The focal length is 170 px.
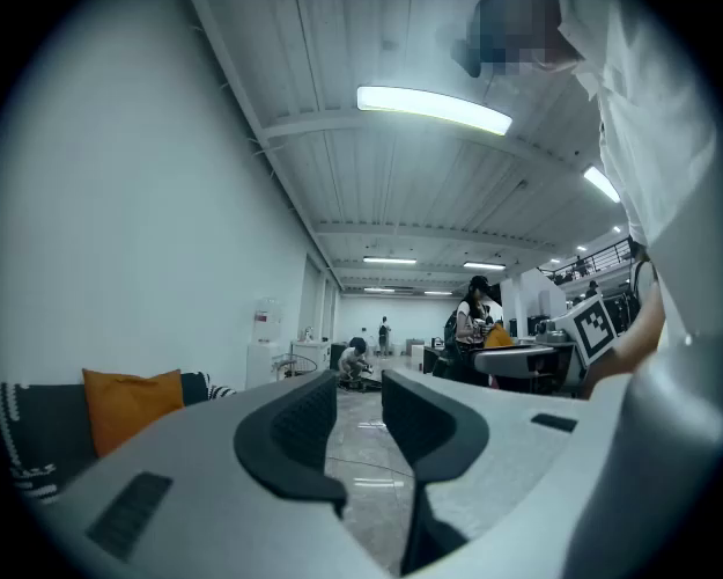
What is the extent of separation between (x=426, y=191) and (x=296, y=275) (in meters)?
2.466

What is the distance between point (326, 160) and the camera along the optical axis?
5.861 feet

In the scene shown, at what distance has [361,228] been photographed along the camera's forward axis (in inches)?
122.84

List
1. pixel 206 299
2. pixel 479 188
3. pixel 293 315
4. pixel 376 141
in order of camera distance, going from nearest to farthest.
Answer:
pixel 206 299
pixel 376 141
pixel 479 188
pixel 293 315

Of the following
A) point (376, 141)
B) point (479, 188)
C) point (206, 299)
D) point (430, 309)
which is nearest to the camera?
point (206, 299)

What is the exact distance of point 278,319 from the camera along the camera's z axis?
1789 mm

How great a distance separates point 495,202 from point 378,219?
199.9 centimetres

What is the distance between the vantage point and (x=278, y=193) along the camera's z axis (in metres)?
2.042

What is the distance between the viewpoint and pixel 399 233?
3.092 m

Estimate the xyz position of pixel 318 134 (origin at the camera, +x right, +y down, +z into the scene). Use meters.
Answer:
(-0.448, -1.610, 1.441)

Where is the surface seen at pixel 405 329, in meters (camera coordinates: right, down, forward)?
(1.451, 1.324, 5.621)

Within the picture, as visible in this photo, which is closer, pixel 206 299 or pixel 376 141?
pixel 206 299

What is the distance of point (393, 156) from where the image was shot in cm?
172.4

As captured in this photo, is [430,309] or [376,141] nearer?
[376,141]

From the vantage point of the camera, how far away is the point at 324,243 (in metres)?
3.977

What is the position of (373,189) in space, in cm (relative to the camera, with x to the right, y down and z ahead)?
(16.4, -142.8, 228.6)

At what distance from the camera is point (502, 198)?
210.5cm

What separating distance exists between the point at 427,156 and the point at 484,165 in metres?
0.749

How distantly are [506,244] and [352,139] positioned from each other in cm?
363.0

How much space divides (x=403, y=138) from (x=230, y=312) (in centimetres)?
241.6

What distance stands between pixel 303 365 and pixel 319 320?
81.99 inches

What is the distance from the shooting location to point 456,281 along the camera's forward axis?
5432mm

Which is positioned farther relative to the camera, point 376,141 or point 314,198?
point 314,198
